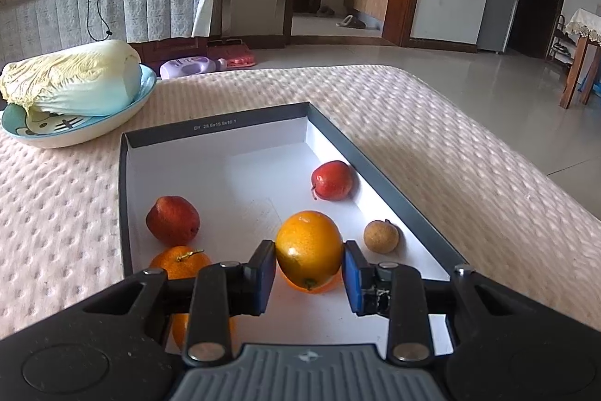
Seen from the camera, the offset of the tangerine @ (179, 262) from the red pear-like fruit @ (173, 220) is 1.5 cm to the right, 1.8 cm down and 3.1 cm back.
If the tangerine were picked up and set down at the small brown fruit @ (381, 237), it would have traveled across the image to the right.
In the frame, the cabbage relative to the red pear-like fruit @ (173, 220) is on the left.
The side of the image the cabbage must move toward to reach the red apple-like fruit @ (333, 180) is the right.
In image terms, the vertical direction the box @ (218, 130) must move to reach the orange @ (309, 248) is down.
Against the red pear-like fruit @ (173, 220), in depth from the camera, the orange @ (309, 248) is closer.
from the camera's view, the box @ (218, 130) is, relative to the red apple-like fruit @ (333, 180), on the left.
